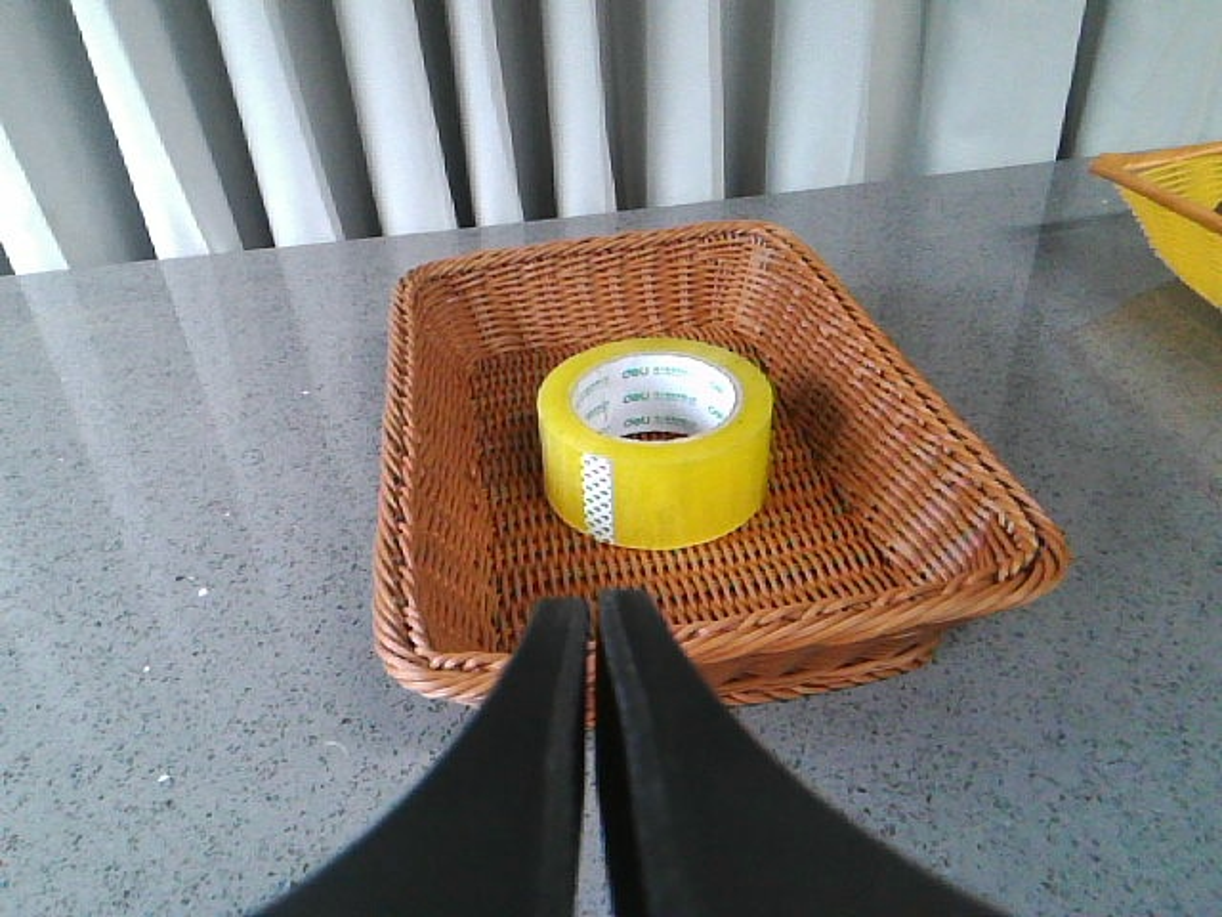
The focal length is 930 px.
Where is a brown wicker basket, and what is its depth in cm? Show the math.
Pixel: (892, 533)
Edge pixels: (382, 462), (999, 462)
Span in the image = 999 - 382 = 617 px
Physical span ≈ 24.6 cm
Depth = focal length · physical span / span in the image = 930 · 24.6 / 617 = 37.1 cm
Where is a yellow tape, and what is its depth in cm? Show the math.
Pixel: (631, 491)
Edge pixels: (543, 443), (768, 443)
Span in the image = 768 - 543 = 225 px
Physical span ≈ 9.9 cm
Depth = focal length · physical span / span in the image = 930 · 9.9 / 225 = 40.9 cm
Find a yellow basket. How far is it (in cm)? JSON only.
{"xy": [1190, 172], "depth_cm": 63.3}
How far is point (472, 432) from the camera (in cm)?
49.4
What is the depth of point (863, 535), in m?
0.416
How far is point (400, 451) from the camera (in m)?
0.397
